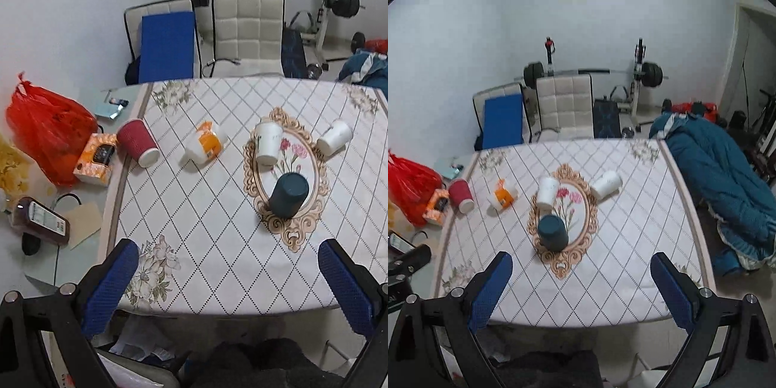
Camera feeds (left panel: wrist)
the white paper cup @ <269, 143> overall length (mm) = 111
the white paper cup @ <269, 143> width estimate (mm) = 59
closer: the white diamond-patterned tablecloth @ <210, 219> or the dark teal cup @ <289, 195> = dark teal cup
